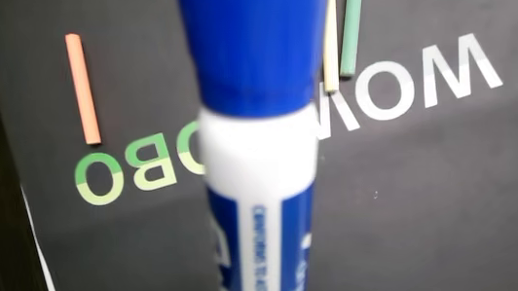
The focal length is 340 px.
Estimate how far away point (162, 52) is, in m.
0.25
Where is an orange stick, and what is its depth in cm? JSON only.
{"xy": [74, 43], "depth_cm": 24.5}
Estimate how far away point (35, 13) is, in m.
0.26
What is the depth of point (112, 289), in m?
0.26
